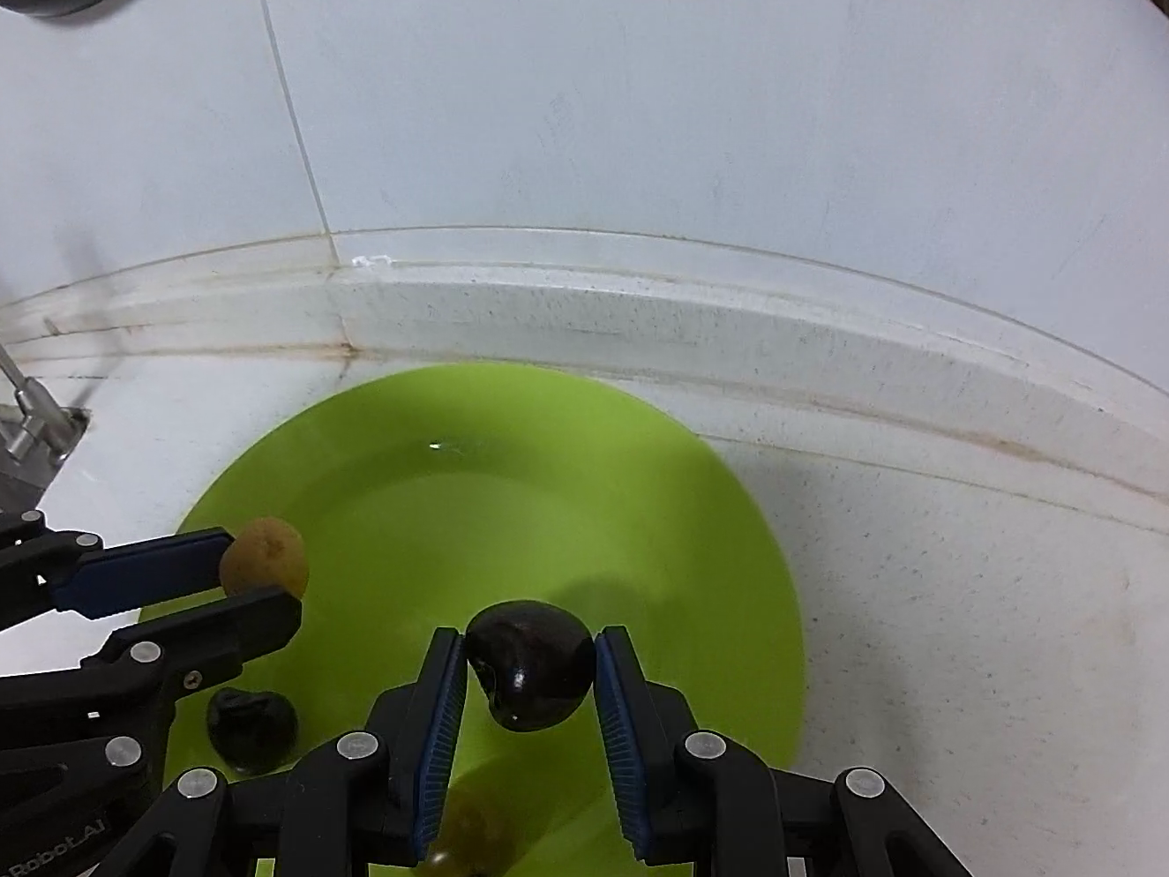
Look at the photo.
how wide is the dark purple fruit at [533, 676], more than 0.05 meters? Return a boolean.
False
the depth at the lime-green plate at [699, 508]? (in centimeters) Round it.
The depth is 17 centimeters.
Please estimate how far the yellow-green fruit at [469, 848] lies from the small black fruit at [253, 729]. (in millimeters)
Looks like 68 millimeters.
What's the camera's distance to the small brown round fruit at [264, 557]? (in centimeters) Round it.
I'd estimate 14 centimeters.
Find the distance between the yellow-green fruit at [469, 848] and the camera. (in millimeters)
The yellow-green fruit at [469, 848] sits about 107 millimeters away.
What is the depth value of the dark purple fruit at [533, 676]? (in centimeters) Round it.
It's about 11 centimeters away.
